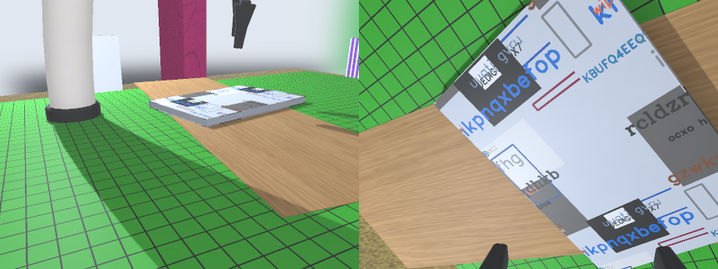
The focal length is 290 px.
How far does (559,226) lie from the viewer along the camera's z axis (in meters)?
0.28

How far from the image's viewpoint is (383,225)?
39.2 centimetres

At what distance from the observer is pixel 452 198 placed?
326 millimetres

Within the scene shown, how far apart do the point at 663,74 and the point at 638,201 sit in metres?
0.11

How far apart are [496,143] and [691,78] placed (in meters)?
0.16

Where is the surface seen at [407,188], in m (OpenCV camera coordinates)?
(-0.150, 0.062, 0.340)

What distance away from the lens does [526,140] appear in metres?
0.24

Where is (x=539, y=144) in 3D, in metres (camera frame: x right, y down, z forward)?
(0.001, 0.009, 0.242)

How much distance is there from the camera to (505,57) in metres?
0.21

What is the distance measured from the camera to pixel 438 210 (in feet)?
1.13

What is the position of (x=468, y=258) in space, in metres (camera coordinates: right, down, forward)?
(-0.089, 0.160, 0.378)

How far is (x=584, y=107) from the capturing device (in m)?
0.21

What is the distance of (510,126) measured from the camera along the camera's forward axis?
241 millimetres

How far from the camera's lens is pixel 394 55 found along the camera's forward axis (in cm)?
25.4
